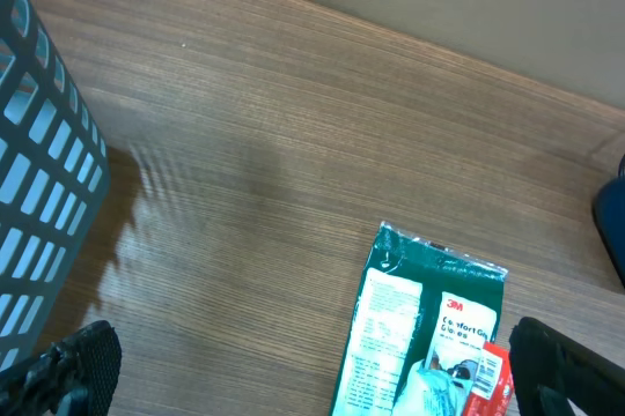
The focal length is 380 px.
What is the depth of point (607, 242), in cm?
39.1
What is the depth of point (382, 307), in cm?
33.3
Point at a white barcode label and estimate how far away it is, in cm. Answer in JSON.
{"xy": [491, 363], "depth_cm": 33.4}
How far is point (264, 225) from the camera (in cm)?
35.4
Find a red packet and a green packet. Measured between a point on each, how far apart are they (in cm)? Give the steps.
Red packet: pixel (491, 394), depth: about 32.7 cm
Green packet: pixel (428, 298), depth: about 34.0 cm
Gap across the image: about 9.7 cm
Depth gap = 34.0 - 32.7 = 1.3 cm
Distance = sqrt(gap across the image^2 + depth gap^2) = sqrt(9.7^2 + 1.3^2) = 9.8 cm
